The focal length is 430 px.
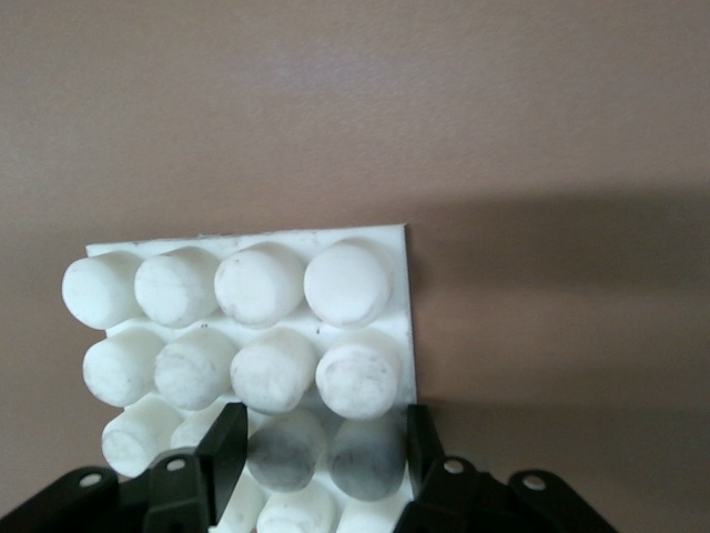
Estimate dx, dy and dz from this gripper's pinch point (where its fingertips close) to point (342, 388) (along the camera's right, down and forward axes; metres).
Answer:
(0.006, -0.022, -0.029)

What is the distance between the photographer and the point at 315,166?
14.7 cm

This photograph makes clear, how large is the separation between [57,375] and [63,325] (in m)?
0.028

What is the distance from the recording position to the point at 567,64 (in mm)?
121

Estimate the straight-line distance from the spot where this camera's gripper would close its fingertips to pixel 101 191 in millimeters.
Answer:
131

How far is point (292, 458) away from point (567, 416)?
94 millimetres

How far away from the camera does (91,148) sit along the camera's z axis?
171 millimetres

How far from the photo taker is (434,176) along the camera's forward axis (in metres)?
0.137

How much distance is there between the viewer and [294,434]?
148mm

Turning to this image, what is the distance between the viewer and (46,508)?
0.097 metres

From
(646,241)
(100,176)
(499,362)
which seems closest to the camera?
(646,241)

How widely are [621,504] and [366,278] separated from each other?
0.389 ft

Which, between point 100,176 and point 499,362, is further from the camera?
point 100,176

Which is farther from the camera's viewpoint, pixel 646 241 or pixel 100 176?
pixel 100 176

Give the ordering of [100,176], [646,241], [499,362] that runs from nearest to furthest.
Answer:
1. [646,241]
2. [499,362]
3. [100,176]

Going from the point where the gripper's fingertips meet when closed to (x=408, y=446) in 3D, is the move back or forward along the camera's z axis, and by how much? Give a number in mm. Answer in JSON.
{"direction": "back", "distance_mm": 19}

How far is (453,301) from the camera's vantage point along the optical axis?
14.5 centimetres

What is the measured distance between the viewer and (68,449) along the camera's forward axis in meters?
0.214

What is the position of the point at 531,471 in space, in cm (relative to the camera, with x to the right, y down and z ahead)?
(4.4, 5.2, 10.8)

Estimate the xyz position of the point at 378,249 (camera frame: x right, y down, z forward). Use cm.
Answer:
(0.7, -0.6, 13.4)

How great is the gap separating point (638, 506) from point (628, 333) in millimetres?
62

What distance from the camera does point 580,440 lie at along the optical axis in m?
0.144

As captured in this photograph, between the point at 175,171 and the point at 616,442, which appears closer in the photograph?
the point at 616,442

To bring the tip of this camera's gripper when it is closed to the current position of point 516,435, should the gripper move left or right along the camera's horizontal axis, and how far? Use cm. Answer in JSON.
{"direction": "right", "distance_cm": 6.6}

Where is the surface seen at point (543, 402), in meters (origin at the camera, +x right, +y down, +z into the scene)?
(0.063, 0.045, 0.144)

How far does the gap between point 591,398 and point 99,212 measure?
0.199 metres

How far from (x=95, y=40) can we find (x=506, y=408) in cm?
20.1
